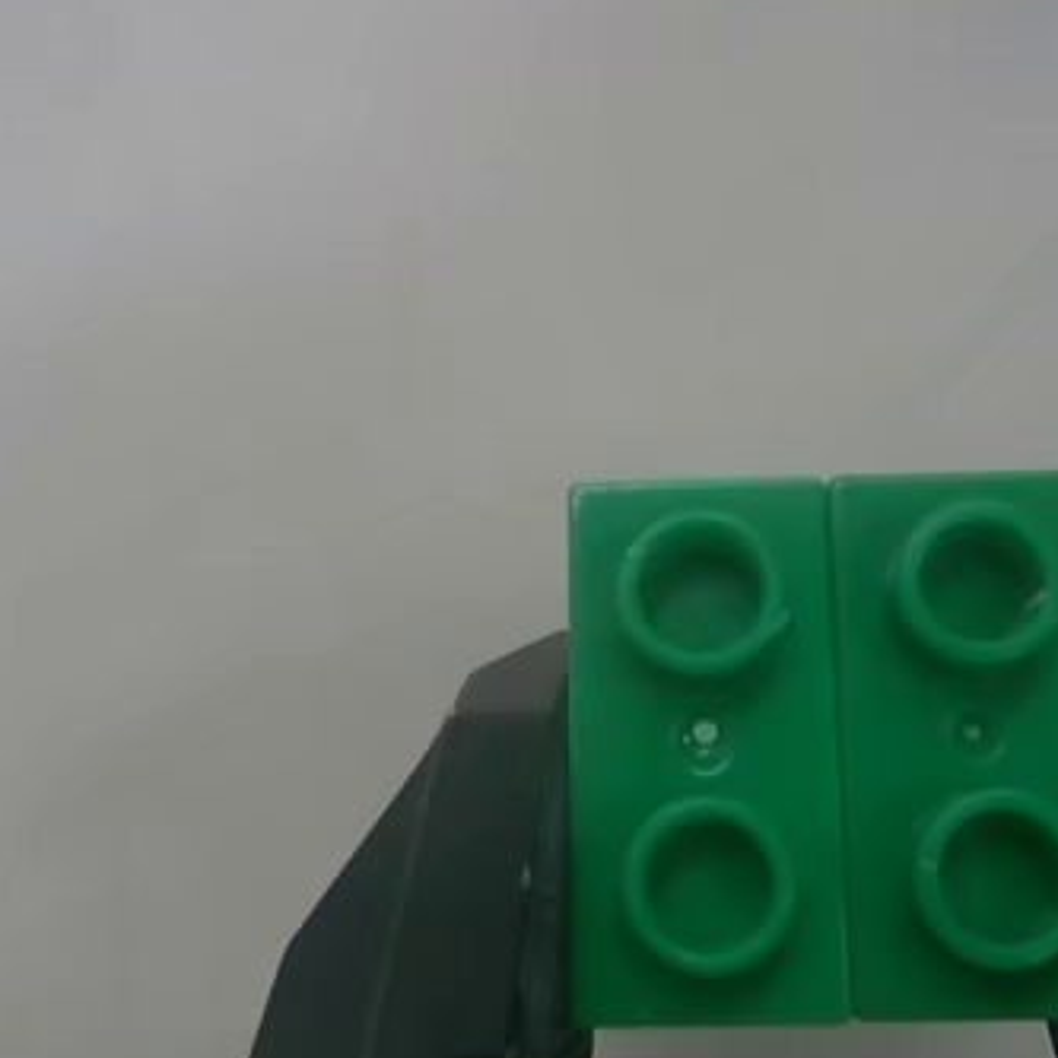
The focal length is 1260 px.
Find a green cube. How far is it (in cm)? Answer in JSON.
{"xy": [703, 602], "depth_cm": 7.9}
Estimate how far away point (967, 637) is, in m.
0.078
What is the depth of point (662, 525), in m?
0.077
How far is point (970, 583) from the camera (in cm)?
7.9
